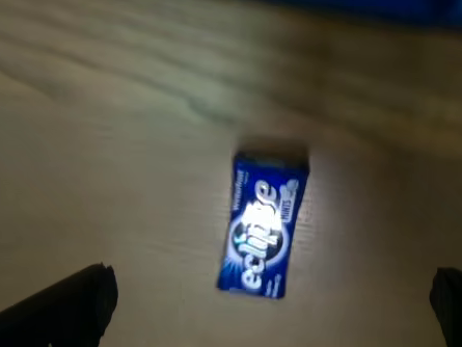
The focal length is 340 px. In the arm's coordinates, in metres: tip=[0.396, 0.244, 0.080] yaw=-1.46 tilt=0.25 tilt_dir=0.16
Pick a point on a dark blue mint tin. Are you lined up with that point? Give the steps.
Dark blue mint tin: pixel (269, 177)
Spot straight below the gripper: (281, 191)
Error right in the picture ≈ -0.006 m
Error up in the picture ≈ 0.007 m
Picture right, in the arm's axes = (cos(yaw), sin(yaw)) = (cos(-1.46), sin(-1.46)) = (0.111, -0.994)
Picture up, in the arm's axes = (-sin(yaw), cos(yaw)) = (0.994, 0.111)
Move = error right × picture right + error up × picture up = -0.006 × (0.111, -0.994) + 0.007 × (0.994, 0.111) = (0.006, 0.007) m
Goal = tip + move = (0.396, 0.244) + (0.006, 0.007) = (0.402, 0.251) m
Length of the move = √(0.006² + 0.007²) = 0.009 m
Lined up (within 0.02 m)? 0.009 < 0.02, so yes
